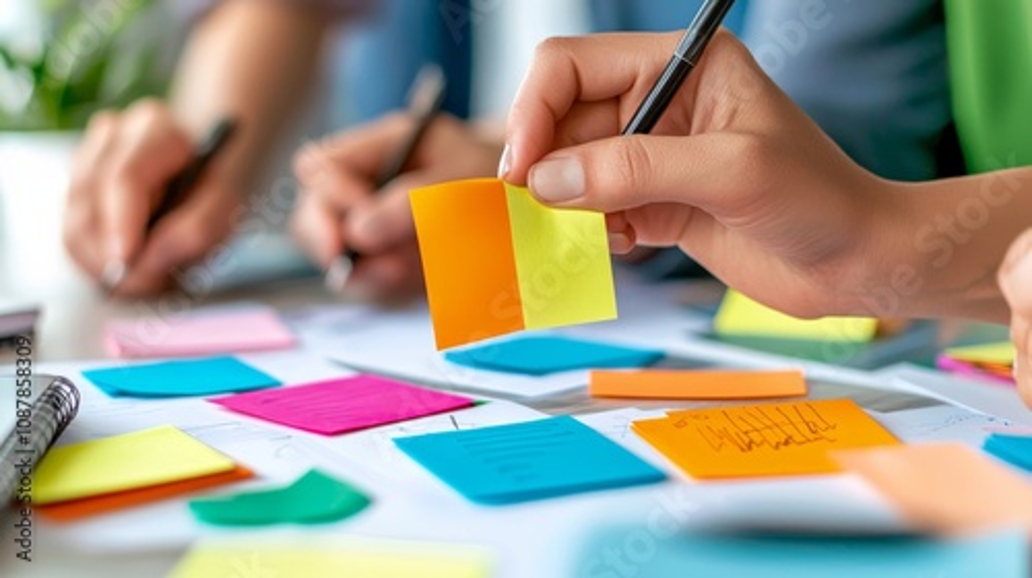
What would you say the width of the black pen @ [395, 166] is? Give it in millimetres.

approximately 10 mm

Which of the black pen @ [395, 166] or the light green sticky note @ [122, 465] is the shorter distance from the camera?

the light green sticky note

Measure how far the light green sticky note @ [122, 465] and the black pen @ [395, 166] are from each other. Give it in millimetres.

approximately 427 mm

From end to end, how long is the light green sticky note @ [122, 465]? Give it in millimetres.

approximately 66 mm

